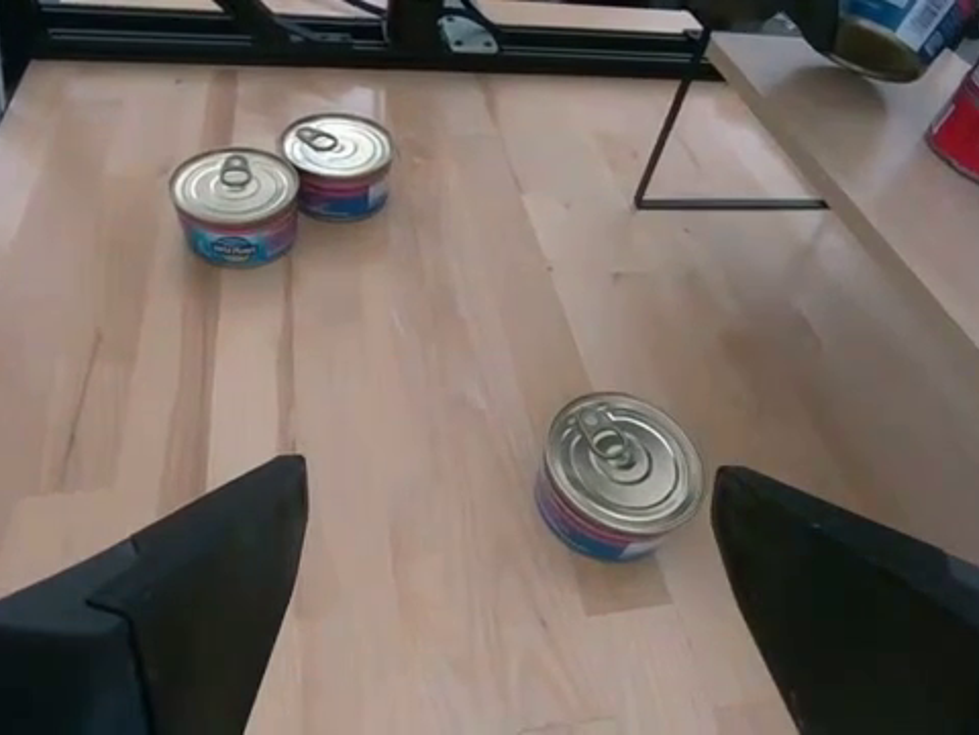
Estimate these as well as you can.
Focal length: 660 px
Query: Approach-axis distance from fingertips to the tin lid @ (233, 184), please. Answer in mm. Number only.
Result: 372
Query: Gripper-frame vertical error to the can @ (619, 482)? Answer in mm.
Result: down: 115
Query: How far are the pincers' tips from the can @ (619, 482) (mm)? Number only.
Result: 241
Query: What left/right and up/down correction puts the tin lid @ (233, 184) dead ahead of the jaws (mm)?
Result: left: 164; up: 18
